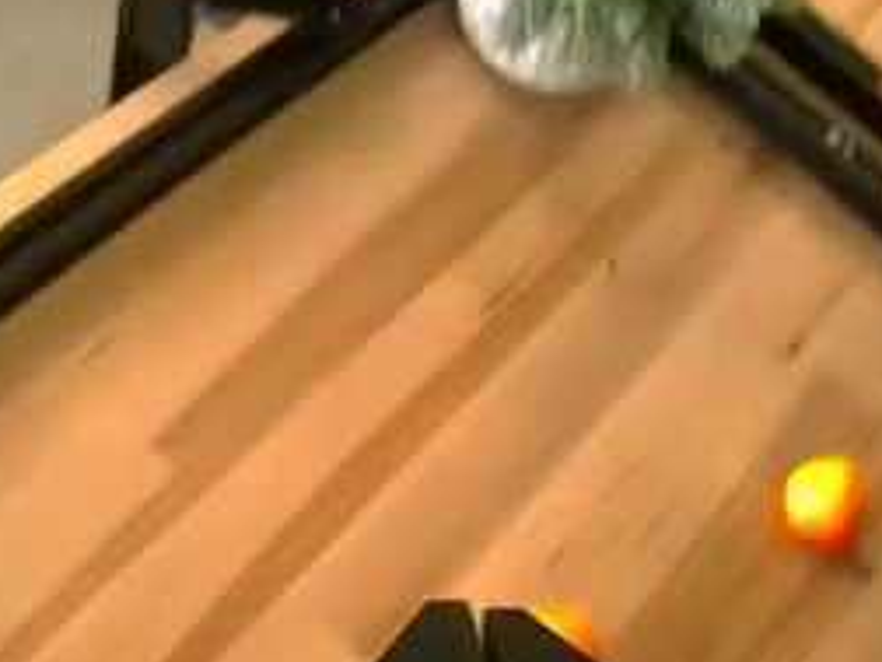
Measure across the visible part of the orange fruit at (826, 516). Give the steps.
Real size ≈ 3.7 cm
Edges: (826, 457), (826, 551)
Size in the image = 551 - 457 = 94 px
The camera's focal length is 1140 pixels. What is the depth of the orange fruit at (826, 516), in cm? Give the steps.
Distance from the camera = focal length · real size / size in the image = 1140 · 3.7 / 94 = 44.9 cm
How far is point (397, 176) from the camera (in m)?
0.48
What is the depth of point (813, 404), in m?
0.49
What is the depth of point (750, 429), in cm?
47.3
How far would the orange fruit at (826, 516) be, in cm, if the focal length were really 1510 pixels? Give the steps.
Distance from the camera = focal length · real size / size in the image = 1510 · 3.7 / 94 = 59.4 cm
